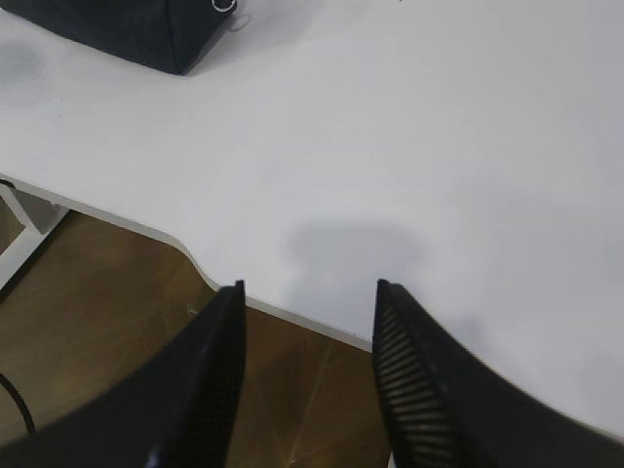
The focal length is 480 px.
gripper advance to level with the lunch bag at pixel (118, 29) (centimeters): 37.2
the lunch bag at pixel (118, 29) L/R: left
